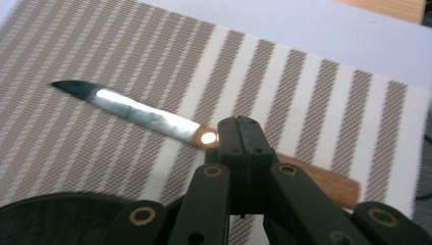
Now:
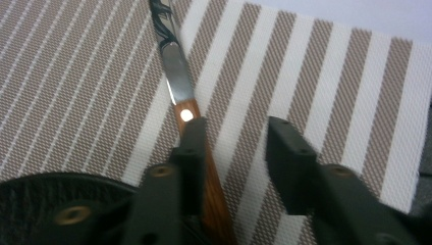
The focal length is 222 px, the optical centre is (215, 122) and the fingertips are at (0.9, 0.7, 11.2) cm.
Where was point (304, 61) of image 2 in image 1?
[312, 97]
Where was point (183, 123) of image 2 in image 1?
[204, 145]
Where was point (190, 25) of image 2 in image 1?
[209, 56]
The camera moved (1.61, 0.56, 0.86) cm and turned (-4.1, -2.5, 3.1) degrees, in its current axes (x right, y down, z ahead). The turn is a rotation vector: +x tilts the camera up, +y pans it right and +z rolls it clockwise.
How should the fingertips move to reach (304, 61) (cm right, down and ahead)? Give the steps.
Same point in image 1: (312, 97)
Lens distortion: small
Corrected for the turn = (312, 97) rotated by (4.1, 2.5, -3.1) degrees = (323, 74)
Disparity in x = 323 − 304 = 19 px
Pixels from centre = 323 − 215 = 108 px
Depth = (focal length × move right − pixels from centre × move ahead) ÷ disparity = (222 × 1.61 − 108 × 0.86) ÷ 19 = (357.42 − 92.88) ÷ 19 = 264.54 ÷ 19 = 13.9 cm
Right of the camera = (x − centre x) × depth ÷ focal length = (304 − 215) × 13.9 ÷ 222 = 5.6 cm
Down from the camera = (y − centre y) × depth ÷ focal length = (61 − 122) × 13.9 ÷ 222 = -3.8 cm
From the fingertips = (right, down, depth) − fingertips = (5.6, -3.8, 13.9) − (0.9, 0.7, 11.2) = (4.7, -4.5, 2.7) cm
Between the fingers? no
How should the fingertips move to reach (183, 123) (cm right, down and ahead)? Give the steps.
Same point in image 1: (204, 145)
Lens distortion: small
Corrected for the turn = (204, 145) rotated by (4.1, 2.5, -3.1) degrees = (215, 129)
Disparity in x = 215 − 183 = 32 px
Pixels from centre = 215 − 215 = 0 px
Depth = (focal length × move right − pixels from centre × move ahead) ÷ disparity = (222 × 1.61 − 0 × 0.86) ÷ 32 = (357.42 − 0) ÷ 32 = 357.42 ÷ 32 = 11.2 cm
Right of the camera = (x − centre x) × depth ÷ focal length = (183 − 215) × 11.2 ÷ 222 = -1.6 cm
Down from the camera = (y − centre y) × depth ÷ focal length = (123 − 122) × 11.2 ÷ 222 = 0.1 cm
From the fingertips = (right, down, depth) − fingertips = (-1.6, 0.1, 11.2) − (0.9, 0.7, 11.2) = (-2.5, -0.6, 0.0) cm
Between the fingers? maybe
